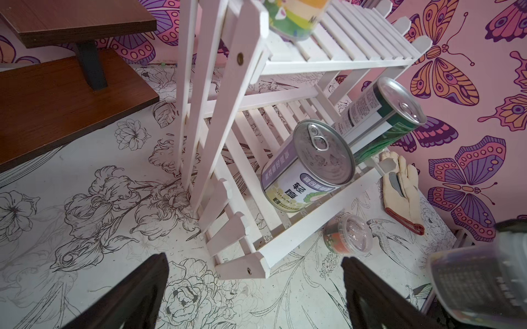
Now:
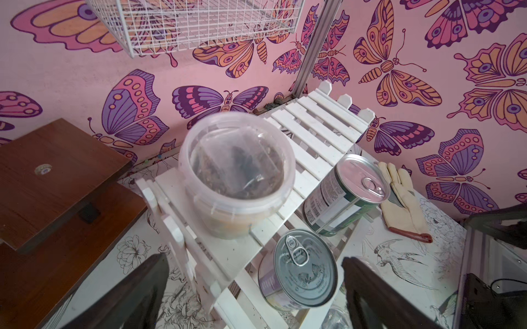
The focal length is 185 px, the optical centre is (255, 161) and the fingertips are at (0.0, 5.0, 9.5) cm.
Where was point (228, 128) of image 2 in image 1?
out of view
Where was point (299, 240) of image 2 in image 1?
[321, 131]
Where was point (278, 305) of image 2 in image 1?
[279, 193]
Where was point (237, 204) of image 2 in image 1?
out of view
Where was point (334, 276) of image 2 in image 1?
[350, 173]
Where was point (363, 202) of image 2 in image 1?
[398, 118]
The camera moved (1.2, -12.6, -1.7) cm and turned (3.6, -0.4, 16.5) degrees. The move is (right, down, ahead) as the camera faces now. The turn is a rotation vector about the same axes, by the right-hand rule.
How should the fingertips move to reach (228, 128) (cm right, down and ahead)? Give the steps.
Match in image 1: out of view, so can't triangulate
Estimated depth ≈ 12.0 cm
Right of the camera = (x − centre x) × depth / focal length = (228 − 255) × 12.0 / 185 = -1.8 cm
Down from the camera = (y − centre y) × depth / focal length = (128 − 161) × 12.0 / 185 = -2.1 cm
From the fingertips = (right, down, depth) − fingertips = (-1.8, -2.1, 12.0) − (0.0, 5.0, 9.5) = (-1.8, -7.1, 2.5) cm
Is that point where the fingertips would close? no
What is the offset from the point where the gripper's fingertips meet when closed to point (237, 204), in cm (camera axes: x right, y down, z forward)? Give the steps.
Match in image 1: out of view, so can't triangulate
Estimated depth ≈ 8.9 cm
Right of the camera ≈ -0.9 cm
Down from the camera ≈ 1.9 cm
From the fingertips = (right, down, depth) − fingertips = (-0.9, 1.9, 8.9) − (0.0, 5.0, 9.5) = (-0.9, -3.1, -0.6) cm
Is that point where the fingertips would close? no
